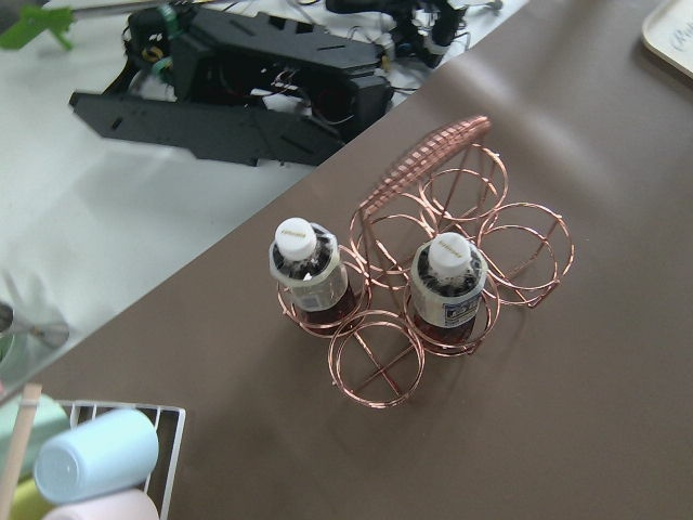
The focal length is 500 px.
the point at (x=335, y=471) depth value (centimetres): 53.2
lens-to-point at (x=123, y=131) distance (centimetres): 74.9
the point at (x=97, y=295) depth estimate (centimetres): 73.5
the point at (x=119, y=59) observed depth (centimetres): 87.7
